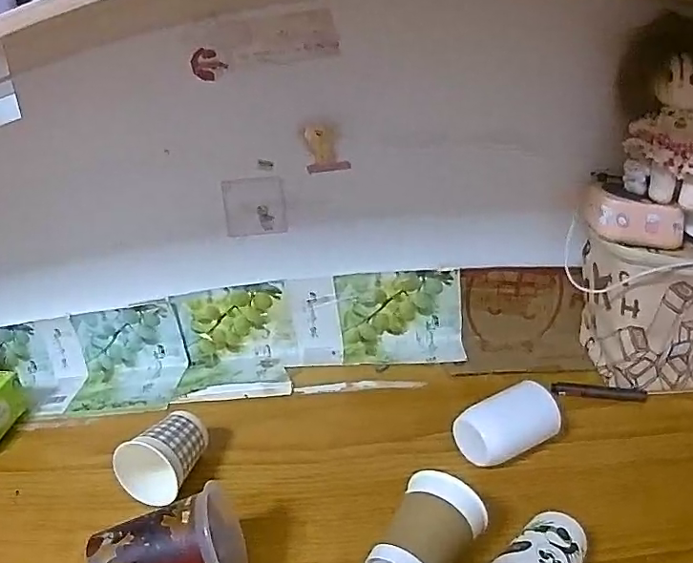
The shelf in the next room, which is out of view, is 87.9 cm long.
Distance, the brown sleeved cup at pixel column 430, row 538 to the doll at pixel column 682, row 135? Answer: 48.4 cm
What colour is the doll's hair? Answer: The doll's hair is dark brown.
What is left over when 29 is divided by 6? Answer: The remainder is 5, because 6 times 4 is 24.
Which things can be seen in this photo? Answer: There are several cups, a dark pen-like stick, a doll, a printed container, and pictures of green grapes along the wall.
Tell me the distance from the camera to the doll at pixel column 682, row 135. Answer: 54.4 cm
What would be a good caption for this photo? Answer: Several cups lie on their sides on a wooden desk in front of a pale wall.
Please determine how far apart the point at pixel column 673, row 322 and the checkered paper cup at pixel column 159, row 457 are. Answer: 54.6 cm
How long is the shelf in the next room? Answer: The shelf in the next room is 87.9 cm long.
